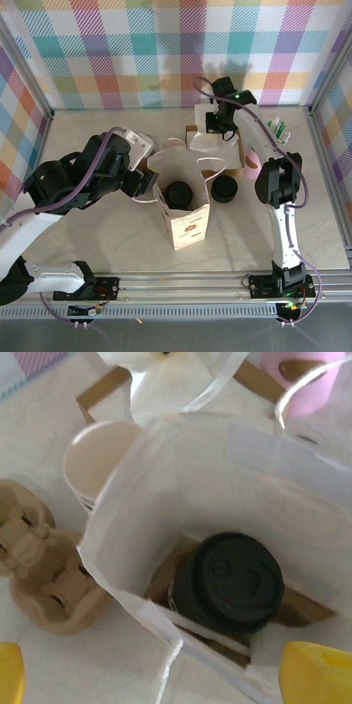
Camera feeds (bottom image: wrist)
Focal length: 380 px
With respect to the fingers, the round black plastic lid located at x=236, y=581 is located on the right.
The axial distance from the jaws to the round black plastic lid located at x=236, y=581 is 19.3 cm.
